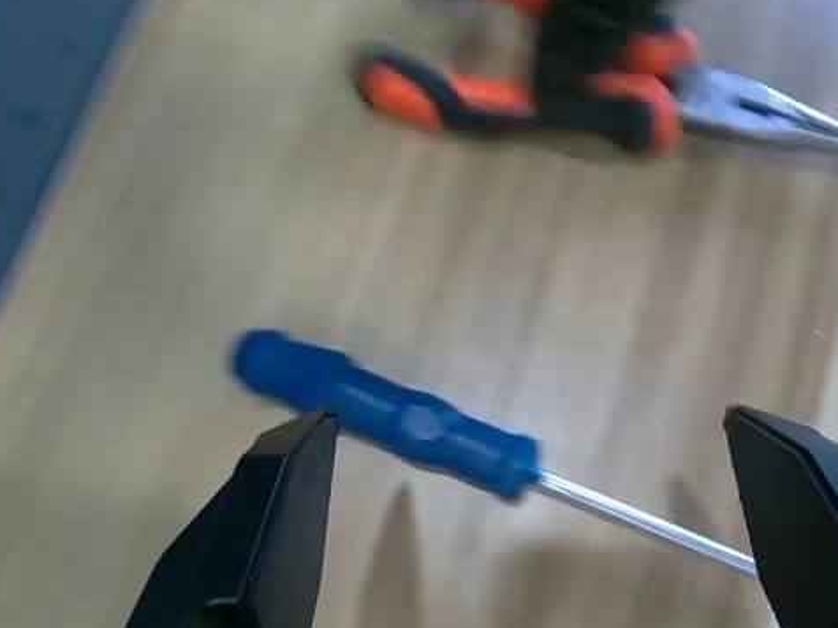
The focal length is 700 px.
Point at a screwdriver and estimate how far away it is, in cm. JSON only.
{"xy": [418, 428], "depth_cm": 17.2}
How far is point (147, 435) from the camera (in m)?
0.200
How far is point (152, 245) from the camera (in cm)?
20.8
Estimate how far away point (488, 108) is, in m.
0.198
